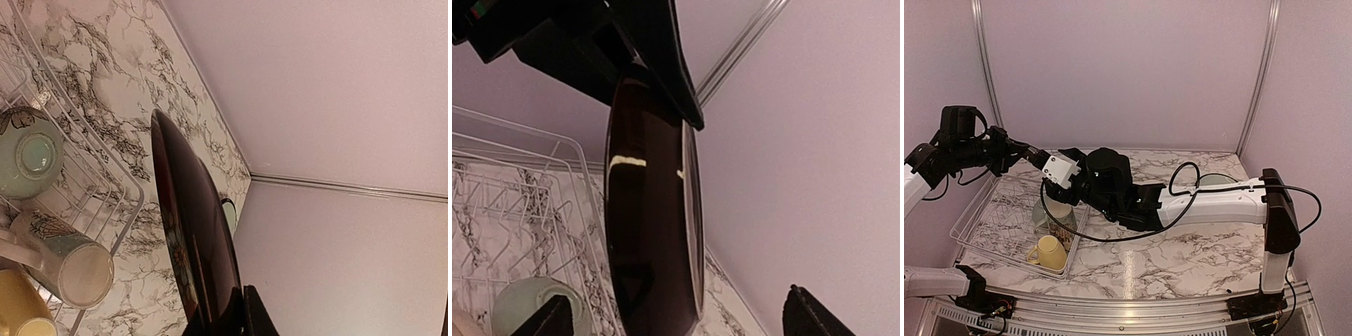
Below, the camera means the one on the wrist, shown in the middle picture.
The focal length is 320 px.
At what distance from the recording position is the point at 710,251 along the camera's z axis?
0.700 meters

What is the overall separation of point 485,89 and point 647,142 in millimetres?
466

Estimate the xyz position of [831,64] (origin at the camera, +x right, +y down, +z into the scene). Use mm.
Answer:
(309, -202, 556)

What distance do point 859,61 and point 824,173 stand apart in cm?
22.9

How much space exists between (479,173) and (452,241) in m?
0.137

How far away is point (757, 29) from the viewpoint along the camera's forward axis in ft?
2.135

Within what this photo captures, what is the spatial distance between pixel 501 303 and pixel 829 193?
21.65 inches

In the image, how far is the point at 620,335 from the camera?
394 mm

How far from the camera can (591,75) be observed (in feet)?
0.354

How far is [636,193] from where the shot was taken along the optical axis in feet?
0.321

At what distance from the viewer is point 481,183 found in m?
0.424

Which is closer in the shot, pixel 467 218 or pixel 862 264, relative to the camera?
pixel 467 218

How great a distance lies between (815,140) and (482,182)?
589mm

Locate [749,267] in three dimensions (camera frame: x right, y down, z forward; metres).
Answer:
(0.154, 0.210, 0.641)

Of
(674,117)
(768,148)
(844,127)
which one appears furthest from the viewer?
(768,148)

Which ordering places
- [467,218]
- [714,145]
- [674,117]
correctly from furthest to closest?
1. [714,145]
2. [467,218]
3. [674,117]

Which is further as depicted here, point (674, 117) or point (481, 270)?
point (481, 270)

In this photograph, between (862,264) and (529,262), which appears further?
(862,264)

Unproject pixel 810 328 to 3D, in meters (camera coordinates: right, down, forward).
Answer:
(0.036, 0.044, 0.074)

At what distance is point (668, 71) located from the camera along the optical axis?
106mm

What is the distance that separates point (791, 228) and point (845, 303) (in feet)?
0.613

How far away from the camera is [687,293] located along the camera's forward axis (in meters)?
0.104

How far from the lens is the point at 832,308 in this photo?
1.698 ft
